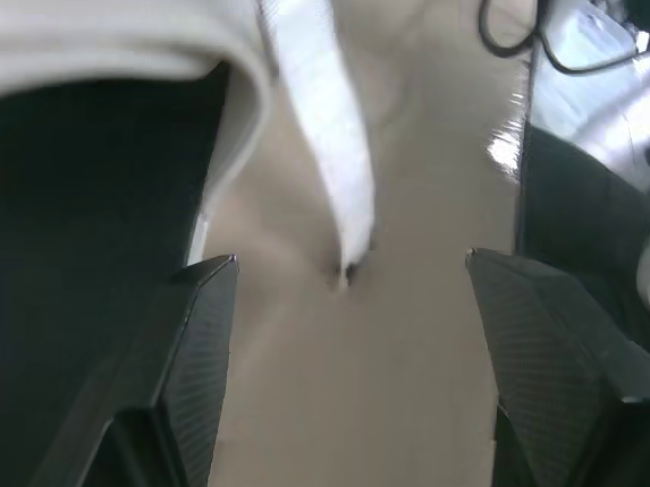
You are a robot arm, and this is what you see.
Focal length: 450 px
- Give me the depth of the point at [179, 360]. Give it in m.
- 0.063 metres.
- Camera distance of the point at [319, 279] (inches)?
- 6.2 inches.
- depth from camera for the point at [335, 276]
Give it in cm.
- 16.1 centimetres.
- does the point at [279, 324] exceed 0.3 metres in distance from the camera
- No.
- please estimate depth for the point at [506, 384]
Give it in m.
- 0.086 metres.
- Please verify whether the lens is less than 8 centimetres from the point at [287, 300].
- No.
